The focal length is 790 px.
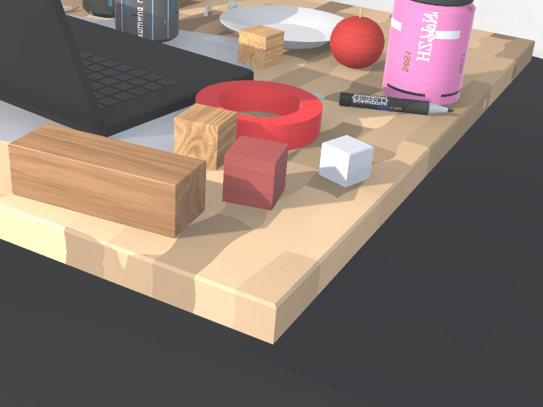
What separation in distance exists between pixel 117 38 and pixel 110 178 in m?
0.398

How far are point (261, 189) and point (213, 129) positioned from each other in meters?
0.074

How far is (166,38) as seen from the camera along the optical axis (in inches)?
36.19

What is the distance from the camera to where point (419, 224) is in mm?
1984

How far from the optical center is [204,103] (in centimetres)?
68.7

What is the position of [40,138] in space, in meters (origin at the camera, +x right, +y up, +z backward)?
(-0.162, 0.046, -0.560)

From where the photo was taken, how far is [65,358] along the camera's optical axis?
143.5 cm

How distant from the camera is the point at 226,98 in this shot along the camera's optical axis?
2.381ft

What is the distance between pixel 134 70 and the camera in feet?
2.579

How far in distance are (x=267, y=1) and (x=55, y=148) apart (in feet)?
2.178

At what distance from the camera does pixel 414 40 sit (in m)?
0.756

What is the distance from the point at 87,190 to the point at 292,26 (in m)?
0.544

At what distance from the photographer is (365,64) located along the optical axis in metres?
0.869

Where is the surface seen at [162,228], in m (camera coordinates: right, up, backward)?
(-0.073, -0.016, -0.528)

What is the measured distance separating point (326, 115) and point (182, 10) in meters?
0.396

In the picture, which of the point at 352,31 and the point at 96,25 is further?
the point at 96,25

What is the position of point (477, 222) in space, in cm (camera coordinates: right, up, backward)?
(52.6, -4.8, -201.4)

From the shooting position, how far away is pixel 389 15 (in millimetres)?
1118

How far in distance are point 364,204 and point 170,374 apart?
0.912 m
